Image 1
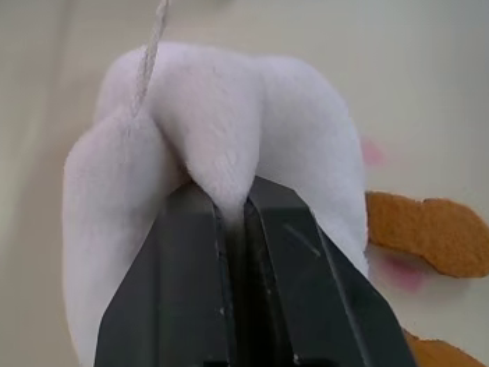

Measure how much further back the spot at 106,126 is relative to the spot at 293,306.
Around 2.6 cm.

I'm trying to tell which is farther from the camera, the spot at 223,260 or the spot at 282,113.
The spot at 282,113.

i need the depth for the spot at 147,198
Around 8.8 cm.

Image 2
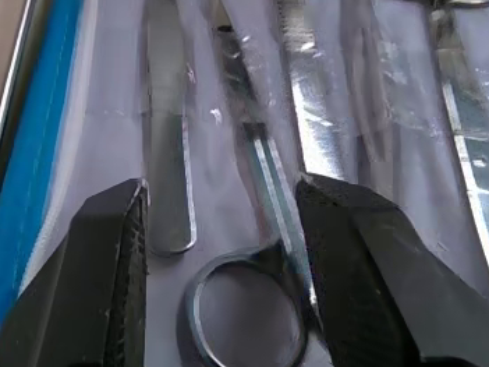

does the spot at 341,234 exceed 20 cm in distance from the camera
No.

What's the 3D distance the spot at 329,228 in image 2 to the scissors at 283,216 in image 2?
Around 4.1 cm.

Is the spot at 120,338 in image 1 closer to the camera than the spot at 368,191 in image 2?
Yes.

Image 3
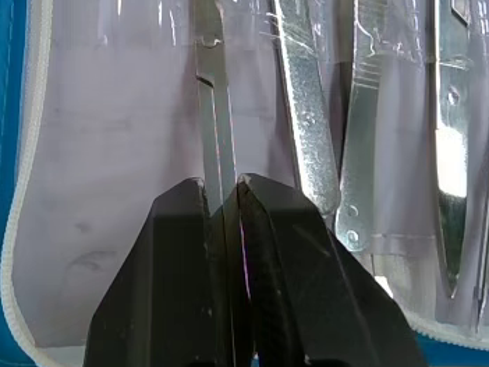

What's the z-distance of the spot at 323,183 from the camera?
Around 13.0 cm.

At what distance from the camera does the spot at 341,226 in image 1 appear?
Around 9.7 cm.

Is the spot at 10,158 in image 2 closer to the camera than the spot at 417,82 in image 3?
Yes.

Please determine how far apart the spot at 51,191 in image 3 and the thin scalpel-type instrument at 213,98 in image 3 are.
Around 4.3 cm.

